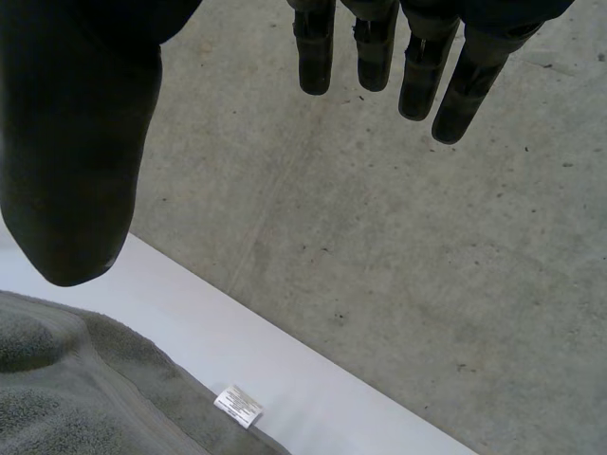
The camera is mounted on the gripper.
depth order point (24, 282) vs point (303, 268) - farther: point (303, 268)
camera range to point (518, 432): 557 mm
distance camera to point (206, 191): 732 mm
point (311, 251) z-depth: 662 mm
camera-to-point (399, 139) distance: 609 mm
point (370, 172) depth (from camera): 626 mm
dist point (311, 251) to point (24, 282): 433 mm
